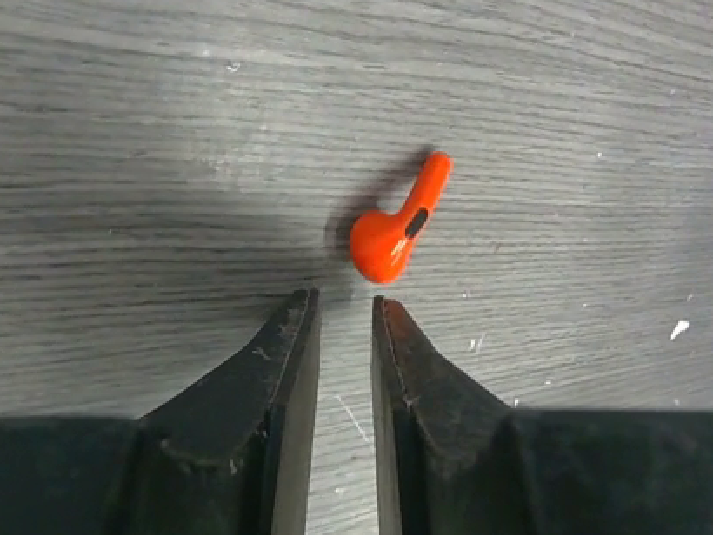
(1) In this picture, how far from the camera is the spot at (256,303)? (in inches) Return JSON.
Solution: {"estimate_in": 5.7}
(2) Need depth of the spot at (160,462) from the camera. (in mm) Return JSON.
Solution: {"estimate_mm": 40}
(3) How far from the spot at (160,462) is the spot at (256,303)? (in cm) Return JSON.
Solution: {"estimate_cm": 10.4}
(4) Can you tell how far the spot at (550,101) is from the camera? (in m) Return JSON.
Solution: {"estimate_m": 0.170}
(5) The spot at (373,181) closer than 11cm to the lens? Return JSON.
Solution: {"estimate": false}
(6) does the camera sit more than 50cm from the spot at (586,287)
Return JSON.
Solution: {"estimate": false}
